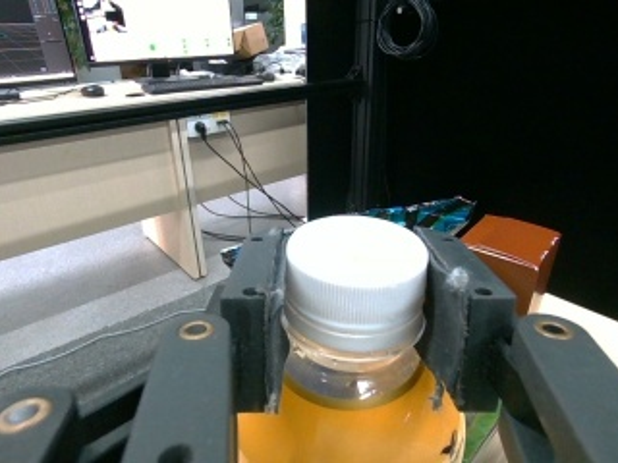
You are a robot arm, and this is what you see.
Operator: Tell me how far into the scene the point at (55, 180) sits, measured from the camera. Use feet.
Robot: 4.0
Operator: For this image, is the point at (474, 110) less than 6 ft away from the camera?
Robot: Yes.
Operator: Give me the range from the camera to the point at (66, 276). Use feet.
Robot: 5.6
